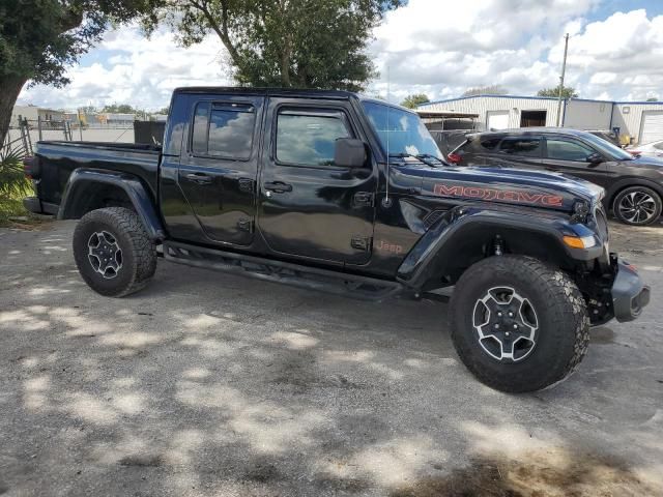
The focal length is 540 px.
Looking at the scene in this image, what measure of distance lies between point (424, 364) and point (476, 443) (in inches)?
39.9

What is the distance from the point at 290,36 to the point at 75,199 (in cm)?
1247

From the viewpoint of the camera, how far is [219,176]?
14.9 feet

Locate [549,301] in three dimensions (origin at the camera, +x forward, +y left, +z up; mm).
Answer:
(3195, -1279, -313)

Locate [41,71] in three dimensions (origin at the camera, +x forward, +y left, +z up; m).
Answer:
(9.64, 5.13, 3.13)

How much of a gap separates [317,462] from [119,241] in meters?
3.04

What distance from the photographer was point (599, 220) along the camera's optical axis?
3635mm

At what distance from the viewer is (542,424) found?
3131mm

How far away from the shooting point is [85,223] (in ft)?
16.5

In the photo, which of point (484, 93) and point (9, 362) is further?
point (484, 93)

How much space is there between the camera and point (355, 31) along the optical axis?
17109mm

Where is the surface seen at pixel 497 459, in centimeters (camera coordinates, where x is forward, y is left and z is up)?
(278, -85, -107)

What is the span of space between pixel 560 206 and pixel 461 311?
2.93 ft

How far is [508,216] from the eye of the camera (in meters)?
3.37

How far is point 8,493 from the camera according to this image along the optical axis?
2.44 m

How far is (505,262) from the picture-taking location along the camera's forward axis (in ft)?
11.1

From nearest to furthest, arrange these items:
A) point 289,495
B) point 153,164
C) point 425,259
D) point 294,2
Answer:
point 289,495 < point 425,259 < point 153,164 < point 294,2

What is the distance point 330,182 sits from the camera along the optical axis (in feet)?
13.3

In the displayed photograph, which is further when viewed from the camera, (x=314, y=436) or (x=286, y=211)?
(x=286, y=211)

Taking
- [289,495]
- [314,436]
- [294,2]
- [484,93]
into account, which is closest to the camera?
[289,495]

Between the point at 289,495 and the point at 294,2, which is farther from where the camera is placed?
the point at 294,2

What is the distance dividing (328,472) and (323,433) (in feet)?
1.17

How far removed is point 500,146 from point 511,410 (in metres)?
7.51
